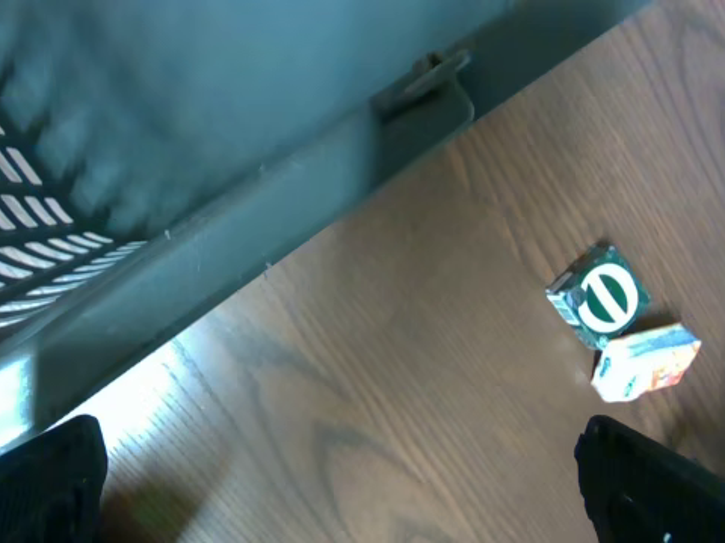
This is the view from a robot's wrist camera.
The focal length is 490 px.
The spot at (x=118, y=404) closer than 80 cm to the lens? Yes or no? Yes.
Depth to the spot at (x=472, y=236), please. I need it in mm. Around 404 mm.
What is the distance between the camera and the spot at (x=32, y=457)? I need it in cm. The depth is 7.6 cm.
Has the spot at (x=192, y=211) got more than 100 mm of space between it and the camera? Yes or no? Yes.
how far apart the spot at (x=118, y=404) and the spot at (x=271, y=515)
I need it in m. About 0.145 m, straight-line.
